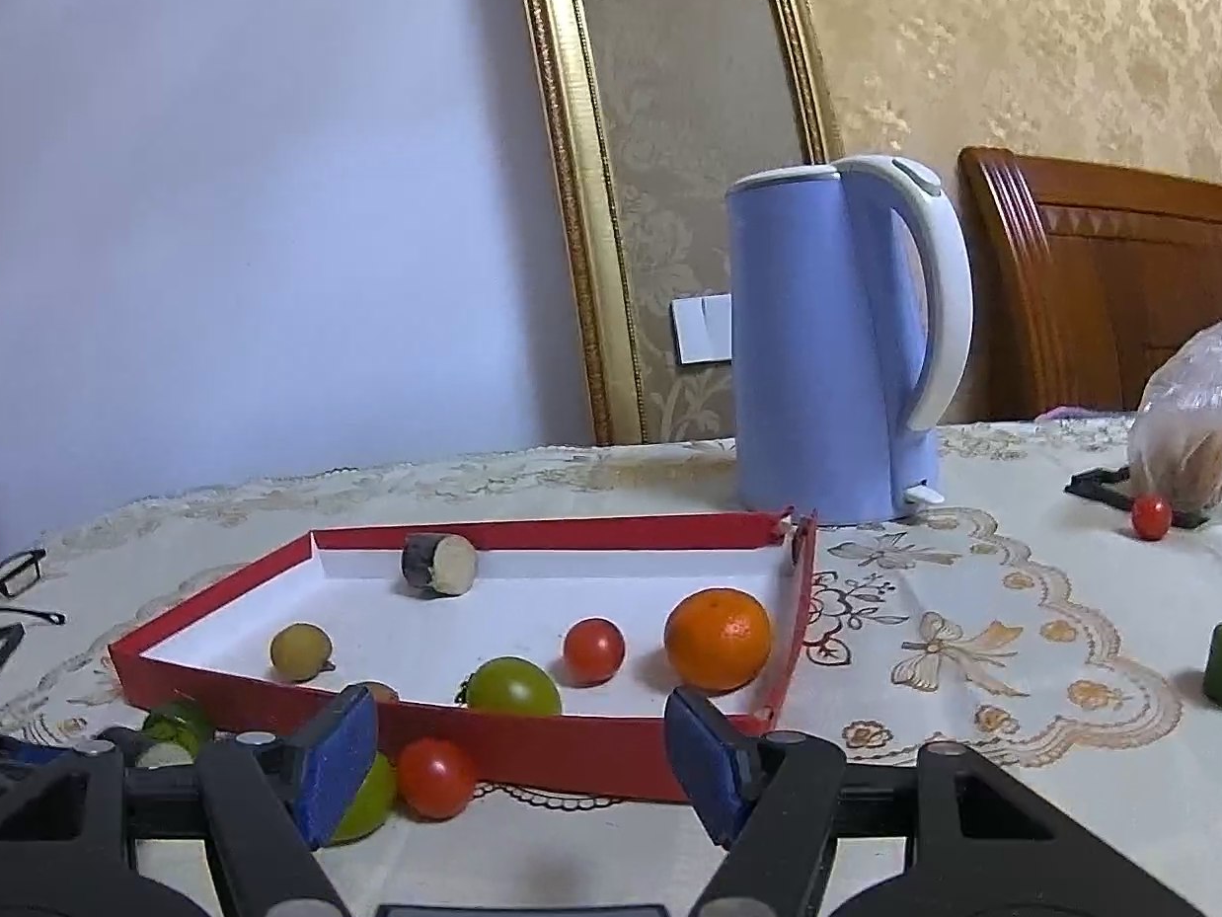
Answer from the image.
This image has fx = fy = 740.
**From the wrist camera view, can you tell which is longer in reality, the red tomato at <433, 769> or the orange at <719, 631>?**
orange

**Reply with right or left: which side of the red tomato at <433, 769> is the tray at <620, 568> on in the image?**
right

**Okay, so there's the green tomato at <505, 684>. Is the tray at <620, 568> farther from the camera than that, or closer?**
farther

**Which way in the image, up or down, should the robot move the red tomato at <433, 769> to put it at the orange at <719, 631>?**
up

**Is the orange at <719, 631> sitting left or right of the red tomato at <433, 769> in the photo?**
right

